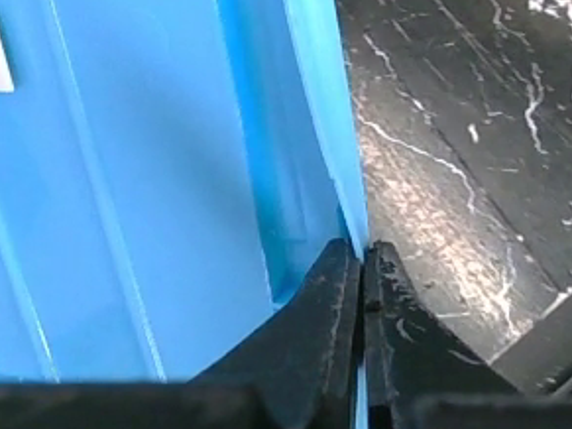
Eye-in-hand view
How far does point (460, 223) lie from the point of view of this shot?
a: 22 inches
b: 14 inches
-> b
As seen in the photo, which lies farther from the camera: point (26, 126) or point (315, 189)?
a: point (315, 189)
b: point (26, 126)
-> b
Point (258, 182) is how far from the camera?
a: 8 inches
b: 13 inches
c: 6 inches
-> c
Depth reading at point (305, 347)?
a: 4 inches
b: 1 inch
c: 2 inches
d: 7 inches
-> a
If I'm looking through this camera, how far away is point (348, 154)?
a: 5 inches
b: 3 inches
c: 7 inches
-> a
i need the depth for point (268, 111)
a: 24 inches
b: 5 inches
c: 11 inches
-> b
